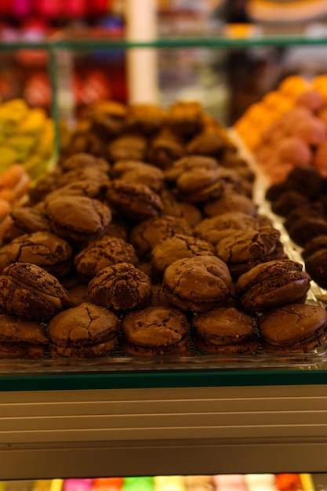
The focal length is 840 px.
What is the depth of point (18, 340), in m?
0.526
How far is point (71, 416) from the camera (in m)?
0.529
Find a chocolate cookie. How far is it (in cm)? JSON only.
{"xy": [273, 285], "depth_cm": 54.2}
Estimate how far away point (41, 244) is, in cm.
60.0
